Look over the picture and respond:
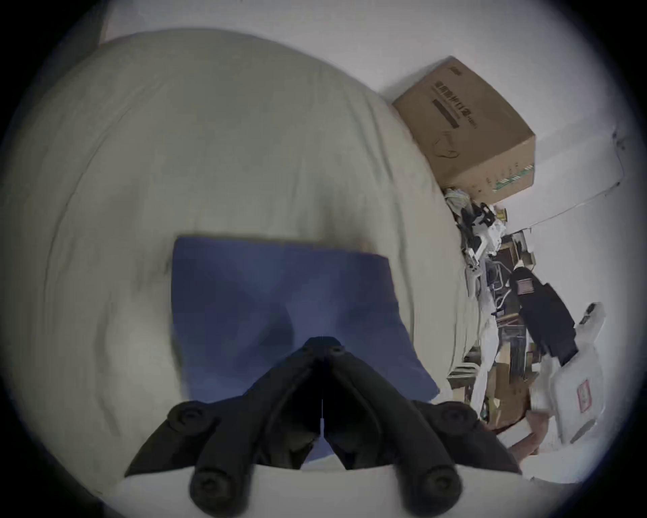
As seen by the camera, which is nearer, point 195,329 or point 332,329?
point 195,329

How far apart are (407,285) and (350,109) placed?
0.46m

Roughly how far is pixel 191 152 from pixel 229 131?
0.205 ft

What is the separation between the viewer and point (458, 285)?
45.9cm

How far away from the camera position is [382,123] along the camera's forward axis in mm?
509

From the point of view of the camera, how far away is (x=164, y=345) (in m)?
0.10

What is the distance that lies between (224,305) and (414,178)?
0.55m

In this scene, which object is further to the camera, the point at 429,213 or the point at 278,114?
the point at 429,213

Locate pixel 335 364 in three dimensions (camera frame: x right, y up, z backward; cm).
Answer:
(0.5, -4.8, -8.0)

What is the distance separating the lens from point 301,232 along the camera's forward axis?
0.672 ft

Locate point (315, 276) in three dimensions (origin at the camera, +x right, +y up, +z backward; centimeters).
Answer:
(-0.8, -1.6, -19.2)

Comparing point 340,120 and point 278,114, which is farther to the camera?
point 340,120

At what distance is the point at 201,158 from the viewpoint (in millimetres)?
159

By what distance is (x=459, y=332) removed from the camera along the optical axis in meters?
0.40

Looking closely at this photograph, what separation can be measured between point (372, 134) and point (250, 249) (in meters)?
0.44

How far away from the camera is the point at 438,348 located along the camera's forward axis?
0.31 metres

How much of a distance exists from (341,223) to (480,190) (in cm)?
86.6

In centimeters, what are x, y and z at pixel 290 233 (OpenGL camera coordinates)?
(-3.5, 2.8, -19.7)

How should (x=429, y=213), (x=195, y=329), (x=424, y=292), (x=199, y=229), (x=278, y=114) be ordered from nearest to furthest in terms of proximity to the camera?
1. (x=195, y=329)
2. (x=199, y=229)
3. (x=278, y=114)
4. (x=424, y=292)
5. (x=429, y=213)

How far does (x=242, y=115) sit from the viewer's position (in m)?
0.20

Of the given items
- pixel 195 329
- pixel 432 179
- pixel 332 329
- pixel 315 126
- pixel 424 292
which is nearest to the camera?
pixel 195 329

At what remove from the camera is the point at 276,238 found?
18.5 centimetres

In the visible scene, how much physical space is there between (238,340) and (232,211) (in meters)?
0.12
